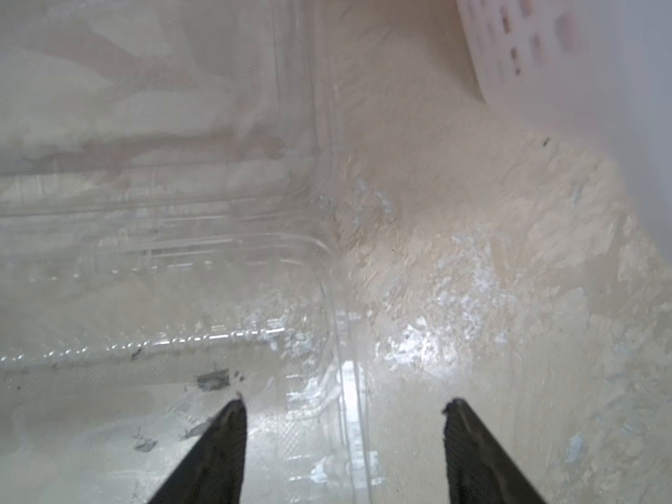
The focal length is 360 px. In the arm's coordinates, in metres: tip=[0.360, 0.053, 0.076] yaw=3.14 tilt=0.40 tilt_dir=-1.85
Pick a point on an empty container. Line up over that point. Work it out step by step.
Empty container: pixel (88, 155)
Spot straight below the gripper: (332, 335)
Gap right in the image ≈ -0.093 m
Gap up in the image ≈ 0.071 m
Image right, in the arm's axes = (cos(yaw), sin(yaw)) = (cos(3.14), sin(3.14)) = (-1.000, 0.002)
Image up, in the arm's axes = (-sin(yaw), cos(yaw)) = (-0.002, -1.000)
Move = gap right × image right + gap up × image up = -0.093 × (-1.000, 0.002) + 0.071 × (-0.002, -1.000) = (0.093, -0.071) m
Goal = tip + move = (0.360, 0.053) + (0.093, -0.071) = (0.453, -0.018) m
Distance to move = √(0.093² + (-0.071)²) = 0.117 m
Lined up before moving (within 0.02 m)? 0.117 ≥ 0.02, so no
